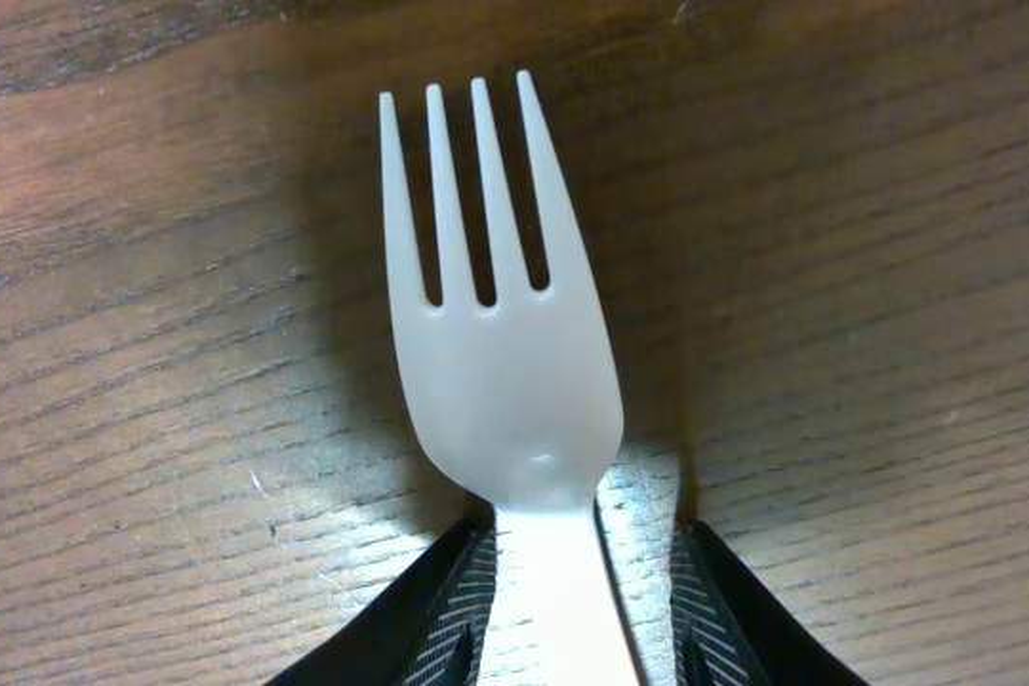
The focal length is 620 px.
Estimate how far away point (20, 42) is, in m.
0.067
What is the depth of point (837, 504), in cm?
9.4
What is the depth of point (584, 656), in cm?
10.6
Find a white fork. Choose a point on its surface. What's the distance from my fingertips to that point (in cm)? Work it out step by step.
Where the fingertips would meet: pixel (578, 567), depth ≈ 9.5 cm
White fork: pixel (505, 364), depth ≈ 7.7 cm
Ahead = object depth - fingertip depth = 7.7 - 9.5 = -1.8 cm
Right of the fingertips ≈ -0.9 cm
Down from the fingertips ≈ -3.2 cm
Total distance = sqrt(ahead^2 + right^2 + down^2) = sqrt((-1.8)^2 + (-0.9)^2 + (-3.2)^2) = 3.8 cm
